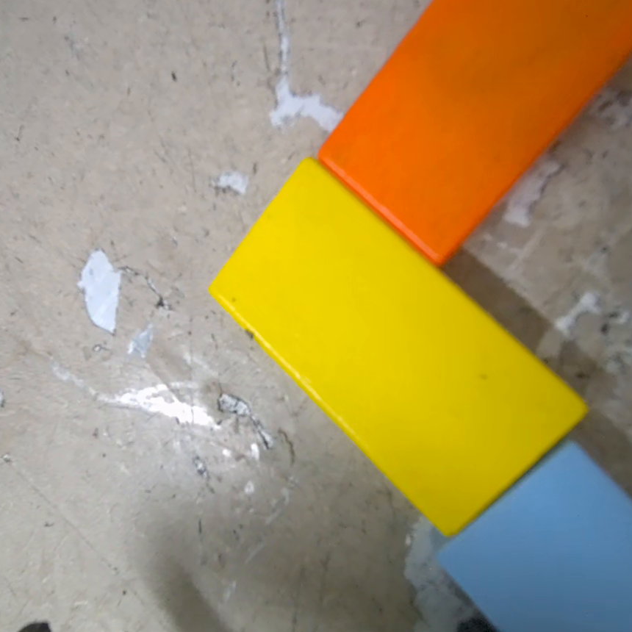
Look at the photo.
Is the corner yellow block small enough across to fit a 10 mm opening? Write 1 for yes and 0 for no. 0
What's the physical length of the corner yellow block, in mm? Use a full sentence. Physically, the corner yellow block is about 60 mm in length.
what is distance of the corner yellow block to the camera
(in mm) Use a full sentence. From the lens, the corner yellow block is about 82 mm away.
